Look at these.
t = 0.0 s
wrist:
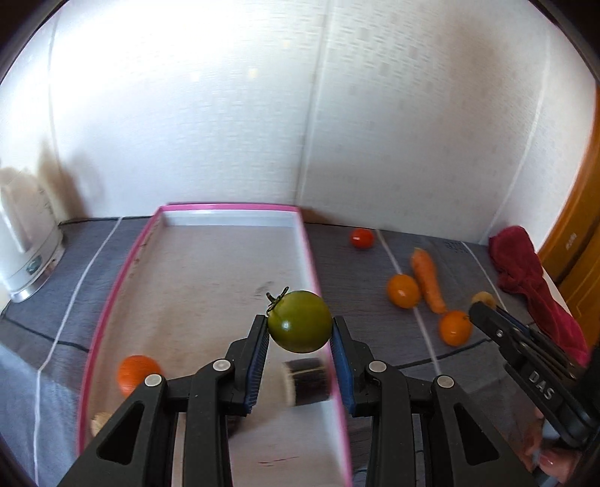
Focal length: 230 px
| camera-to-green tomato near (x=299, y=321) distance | 10.3 cm. |
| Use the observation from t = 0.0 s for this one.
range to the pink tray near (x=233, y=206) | 27.9 cm. |
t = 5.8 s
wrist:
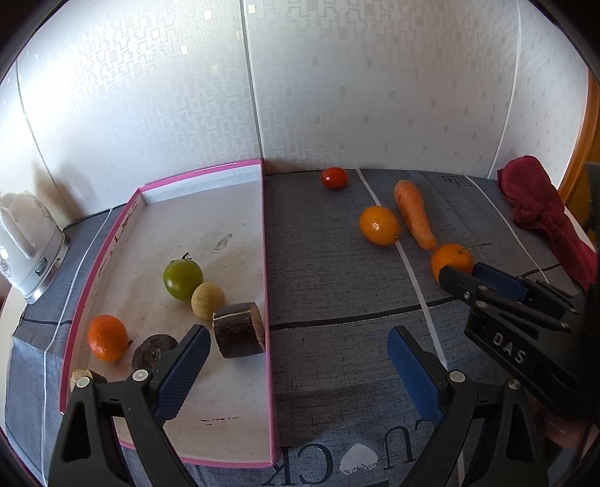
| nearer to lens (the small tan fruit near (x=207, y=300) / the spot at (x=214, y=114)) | The small tan fruit near (x=207, y=300). |
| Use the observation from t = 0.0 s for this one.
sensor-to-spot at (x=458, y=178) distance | 27.3 cm. |
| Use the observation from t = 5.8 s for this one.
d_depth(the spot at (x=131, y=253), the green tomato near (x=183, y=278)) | 5.6 cm. |
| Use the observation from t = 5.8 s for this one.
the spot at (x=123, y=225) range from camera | 22.5 cm. |
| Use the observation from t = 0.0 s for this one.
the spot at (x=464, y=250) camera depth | 33.8 cm. |
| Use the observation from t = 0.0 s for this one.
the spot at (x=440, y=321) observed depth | 20.9 cm. |
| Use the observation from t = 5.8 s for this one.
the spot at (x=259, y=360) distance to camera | 14.3 cm. |
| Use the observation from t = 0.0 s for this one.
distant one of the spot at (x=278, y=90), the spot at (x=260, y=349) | The spot at (x=278, y=90). |
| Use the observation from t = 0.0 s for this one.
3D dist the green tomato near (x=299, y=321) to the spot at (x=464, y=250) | 38.4 cm. |
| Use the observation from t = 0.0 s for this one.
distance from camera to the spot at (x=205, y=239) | 26.6 cm. |
